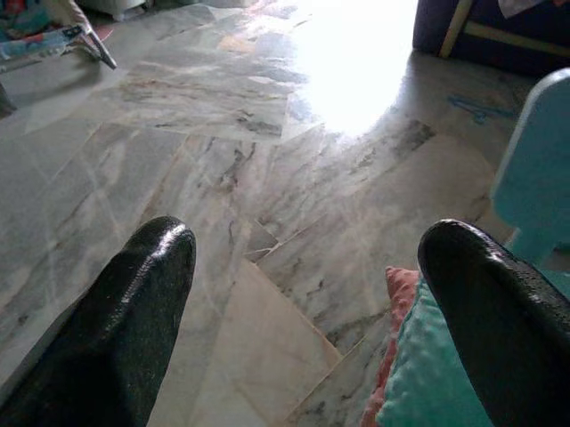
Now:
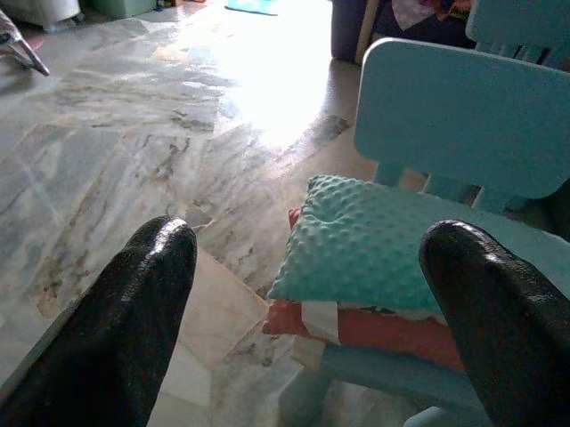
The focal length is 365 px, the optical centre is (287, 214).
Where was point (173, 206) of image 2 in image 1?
[236, 224]
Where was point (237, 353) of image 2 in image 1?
[304, 412]
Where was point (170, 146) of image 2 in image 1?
[235, 151]
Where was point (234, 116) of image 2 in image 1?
[304, 119]
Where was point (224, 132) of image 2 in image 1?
[293, 136]
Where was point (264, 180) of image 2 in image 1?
[337, 197]
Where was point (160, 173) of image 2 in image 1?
[224, 183]
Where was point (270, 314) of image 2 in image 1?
[366, 424]
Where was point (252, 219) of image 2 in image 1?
[323, 244]
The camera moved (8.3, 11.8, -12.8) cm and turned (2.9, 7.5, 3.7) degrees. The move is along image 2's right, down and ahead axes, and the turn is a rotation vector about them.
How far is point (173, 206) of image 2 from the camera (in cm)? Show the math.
Same point in image 1: (236, 224)
Lens distortion: small
With the camera's turn undone = (236, 224) rotated by (-2.9, -7.5, -3.7) degrees = (187, 248)
Parallax in y = 248 - 206 = 42 px
Pixels from centre = 248 - 214 = 34 px
Depth = (focal length * move down - pixels from centre * move ahead) / parallax = (365 * 11.8 - 34 * (-12.8)) / 42 = (4307 - (-435.2)) / 42 = 4742.2 / 42 = 112.9 cm
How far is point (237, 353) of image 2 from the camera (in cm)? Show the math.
Same point in image 1: (304, 412)
Lens distortion: small
With the camera's turn undone = (304, 412) rotated by (-2.9, -7.5, -3.7) degrees = (270, 437)
Parallax in y = 437 - 353 = 84 px
Pixels from centre = 437 - 214 = 223 px
Depth = (focal length * move down - pixels from centre * move ahead) / parallax = (365 * 11.8 - 223 * (-12.8)) / 84 = (4307 - (-2854.4)) / 84 = 7161.4 / 84 = 85.3 cm
